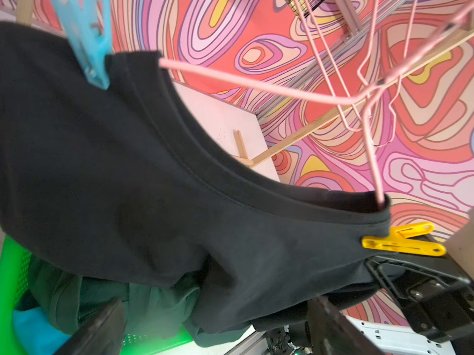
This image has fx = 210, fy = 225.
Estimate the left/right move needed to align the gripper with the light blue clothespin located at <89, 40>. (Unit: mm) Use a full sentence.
The side offset from the fingertips to the light blue clothespin located at <89, 40> works out to 64 mm left.
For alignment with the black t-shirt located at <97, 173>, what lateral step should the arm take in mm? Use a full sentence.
The horizontal offset in the image from the tool tip to the black t-shirt located at <97, 173> is 81 mm left.
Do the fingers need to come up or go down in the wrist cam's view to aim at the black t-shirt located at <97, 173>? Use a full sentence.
To point straight at the black t-shirt located at <97, 173>, the robot's hand shifts in its camera picture up.
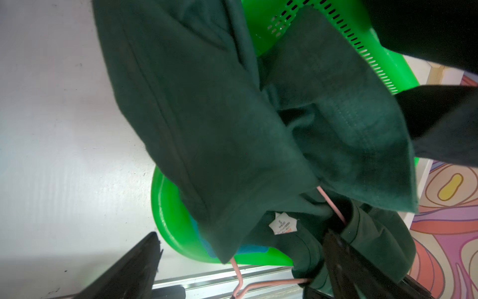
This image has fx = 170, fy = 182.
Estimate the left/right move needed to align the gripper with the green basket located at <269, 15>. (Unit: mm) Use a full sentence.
The side offset from the fingertips to the green basket located at <269, 15> works out to 33 mm right.
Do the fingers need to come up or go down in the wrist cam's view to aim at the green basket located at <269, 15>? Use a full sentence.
To point straight at the green basket located at <269, 15>, the robot's hand shifts in its camera picture up.
